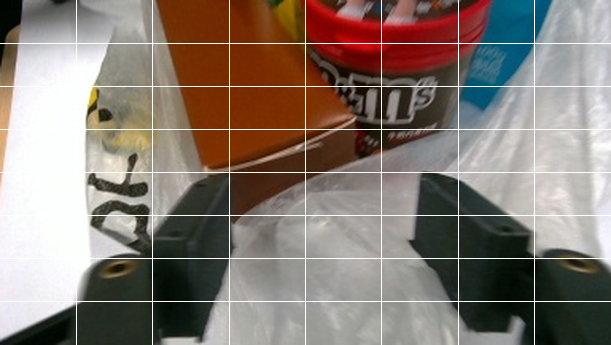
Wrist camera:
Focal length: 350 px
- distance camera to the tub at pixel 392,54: 107 mm
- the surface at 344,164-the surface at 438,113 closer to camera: the surface at 344,164
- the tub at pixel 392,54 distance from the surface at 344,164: 37 mm
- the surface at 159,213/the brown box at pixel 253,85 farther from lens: the surface at 159,213
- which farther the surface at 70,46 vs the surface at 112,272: the surface at 70,46
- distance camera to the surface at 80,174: 175 mm
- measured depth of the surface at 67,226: 155 mm
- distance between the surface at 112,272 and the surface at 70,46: 265 mm
